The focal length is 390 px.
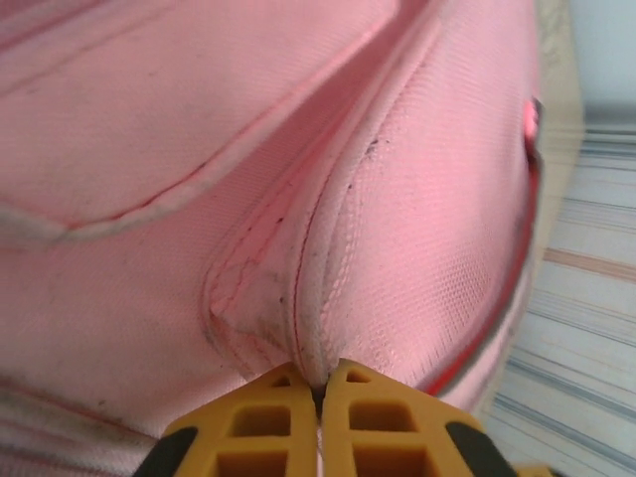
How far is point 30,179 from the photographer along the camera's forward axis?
111 millimetres

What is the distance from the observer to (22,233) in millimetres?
110

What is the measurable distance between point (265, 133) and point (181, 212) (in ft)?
0.158

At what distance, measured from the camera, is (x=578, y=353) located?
26.40 inches

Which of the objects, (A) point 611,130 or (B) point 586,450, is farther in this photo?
(A) point 611,130

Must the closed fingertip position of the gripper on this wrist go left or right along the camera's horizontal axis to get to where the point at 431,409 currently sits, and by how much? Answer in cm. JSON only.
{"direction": "right", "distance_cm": 2.0}

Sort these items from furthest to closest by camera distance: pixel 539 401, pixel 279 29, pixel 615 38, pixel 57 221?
pixel 539 401 > pixel 615 38 > pixel 279 29 > pixel 57 221

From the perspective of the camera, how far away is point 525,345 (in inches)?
28.44

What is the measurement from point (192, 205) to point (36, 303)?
0.189ft

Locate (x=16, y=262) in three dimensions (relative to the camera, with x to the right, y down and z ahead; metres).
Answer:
(-0.086, 0.008, 0.111)

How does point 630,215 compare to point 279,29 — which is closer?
point 279,29

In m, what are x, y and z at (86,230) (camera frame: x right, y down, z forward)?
(-0.072, -0.002, 0.122)

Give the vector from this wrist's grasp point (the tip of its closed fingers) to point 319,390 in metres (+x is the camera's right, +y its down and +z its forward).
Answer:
(0.000, -0.004, -0.017)

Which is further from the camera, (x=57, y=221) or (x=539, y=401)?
(x=539, y=401)

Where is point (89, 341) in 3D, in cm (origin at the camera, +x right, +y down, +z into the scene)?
(-7.3, 3.4, 12.6)

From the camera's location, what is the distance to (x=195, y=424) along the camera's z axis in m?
0.065

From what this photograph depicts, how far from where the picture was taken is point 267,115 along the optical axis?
160 millimetres

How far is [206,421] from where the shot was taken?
0.066 metres

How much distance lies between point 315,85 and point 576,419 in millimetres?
752

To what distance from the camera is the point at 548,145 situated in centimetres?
56.5

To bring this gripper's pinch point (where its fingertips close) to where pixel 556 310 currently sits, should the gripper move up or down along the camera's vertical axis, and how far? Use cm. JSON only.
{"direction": "down", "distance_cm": 10.3}

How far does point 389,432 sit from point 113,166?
116mm

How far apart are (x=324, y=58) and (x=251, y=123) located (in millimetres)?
50

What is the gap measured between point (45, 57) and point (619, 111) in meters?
0.918

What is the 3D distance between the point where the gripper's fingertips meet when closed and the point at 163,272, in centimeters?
7.4

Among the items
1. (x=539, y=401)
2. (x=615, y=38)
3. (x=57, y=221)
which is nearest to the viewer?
(x=57, y=221)

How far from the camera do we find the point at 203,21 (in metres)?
0.144
